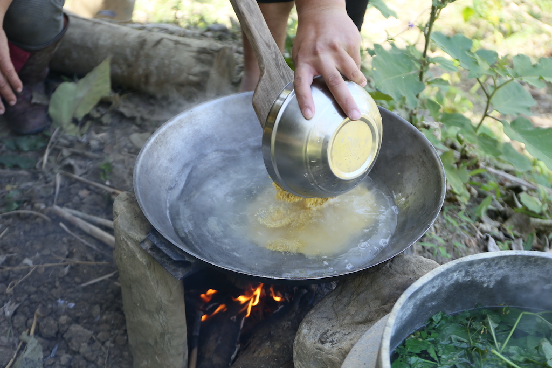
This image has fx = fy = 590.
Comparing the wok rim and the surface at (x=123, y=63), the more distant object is the surface at (x=123, y=63).
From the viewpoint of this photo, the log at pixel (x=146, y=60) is 127.7 centimeters away.
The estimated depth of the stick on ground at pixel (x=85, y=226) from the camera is 103.4 centimeters.
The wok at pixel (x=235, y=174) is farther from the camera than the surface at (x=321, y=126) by 25.9 centimeters.
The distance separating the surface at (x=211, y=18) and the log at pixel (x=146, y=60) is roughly 45.0 centimeters.
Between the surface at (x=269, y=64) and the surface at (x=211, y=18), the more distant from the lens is the surface at (x=211, y=18).
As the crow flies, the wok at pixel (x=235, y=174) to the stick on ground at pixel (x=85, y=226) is 28.0 centimeters.
